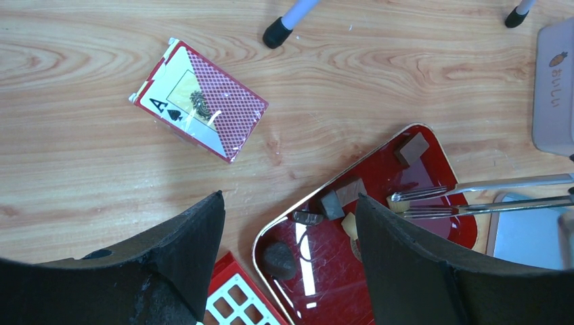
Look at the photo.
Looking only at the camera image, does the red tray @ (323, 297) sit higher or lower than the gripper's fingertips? Lower
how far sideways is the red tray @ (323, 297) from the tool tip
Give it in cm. Right 3.3 centimeters
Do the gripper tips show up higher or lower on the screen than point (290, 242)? Higher
